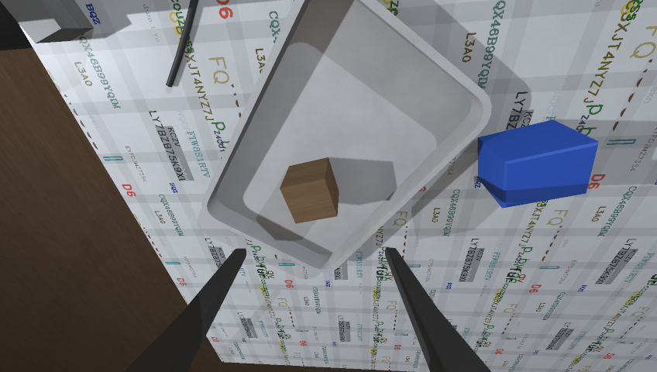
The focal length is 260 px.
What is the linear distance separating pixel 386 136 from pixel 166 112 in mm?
191

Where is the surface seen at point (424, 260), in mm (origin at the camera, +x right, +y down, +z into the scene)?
(110, 85, 296)

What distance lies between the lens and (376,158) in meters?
0.229

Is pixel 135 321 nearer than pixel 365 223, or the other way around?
pixel 365 223

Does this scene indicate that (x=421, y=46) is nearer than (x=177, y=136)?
Yes

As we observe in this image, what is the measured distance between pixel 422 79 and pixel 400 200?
9.8 centimetres

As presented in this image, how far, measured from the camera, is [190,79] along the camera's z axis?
0.207 meters

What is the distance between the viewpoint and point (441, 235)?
0.275 m

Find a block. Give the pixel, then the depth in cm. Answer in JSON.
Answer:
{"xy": [535, 163], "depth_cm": 17.4}

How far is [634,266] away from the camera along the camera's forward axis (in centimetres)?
27.8

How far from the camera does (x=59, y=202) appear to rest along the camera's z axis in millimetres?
1396

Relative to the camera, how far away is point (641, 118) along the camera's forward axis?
198mm

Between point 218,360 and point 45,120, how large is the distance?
2191 millimetres

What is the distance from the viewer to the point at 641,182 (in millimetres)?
226

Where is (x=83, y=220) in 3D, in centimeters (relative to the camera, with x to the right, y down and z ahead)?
(-139.0, 19.5, 145.7)

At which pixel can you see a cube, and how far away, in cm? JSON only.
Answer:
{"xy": [311, 191], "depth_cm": 20.6}

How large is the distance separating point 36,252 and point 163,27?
2.336m

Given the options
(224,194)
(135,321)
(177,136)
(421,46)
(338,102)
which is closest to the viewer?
(421,46)

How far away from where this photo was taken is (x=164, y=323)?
2006 mm

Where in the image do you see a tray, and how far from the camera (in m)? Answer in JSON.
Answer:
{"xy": [345, 118], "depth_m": 0.212}
